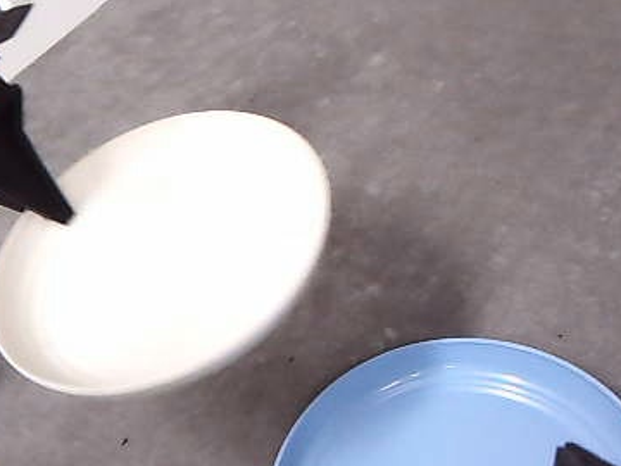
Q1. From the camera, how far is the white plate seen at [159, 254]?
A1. roughly 0.428 m

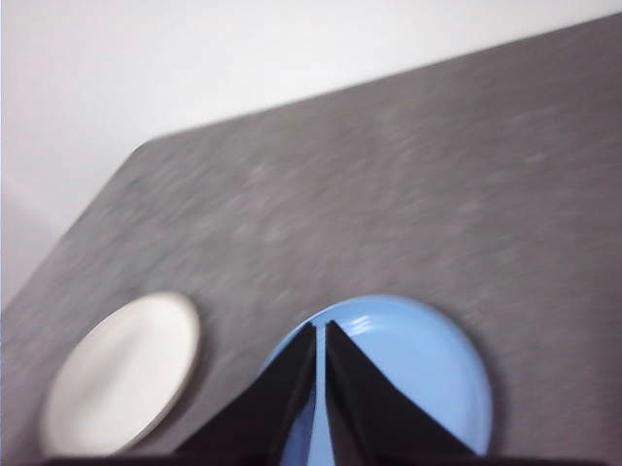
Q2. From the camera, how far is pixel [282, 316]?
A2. roughly 0.470 m

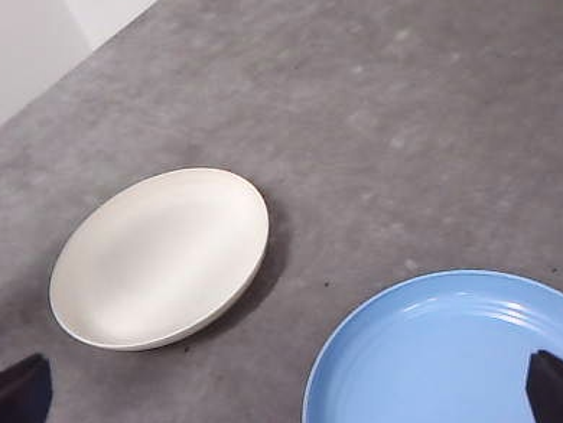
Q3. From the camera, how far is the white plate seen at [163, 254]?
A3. roughly 0.590 m

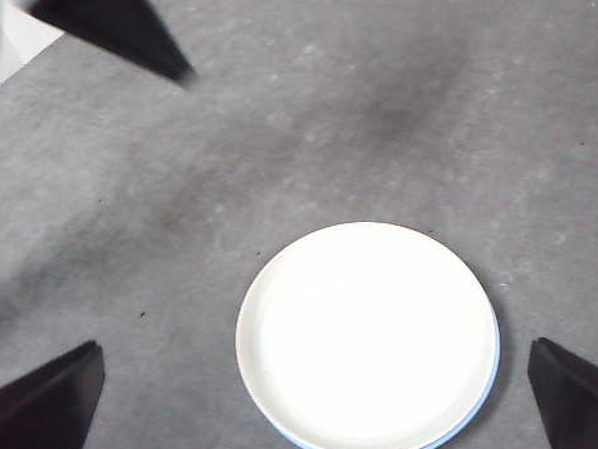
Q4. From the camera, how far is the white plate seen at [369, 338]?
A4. roughly 0.478 m

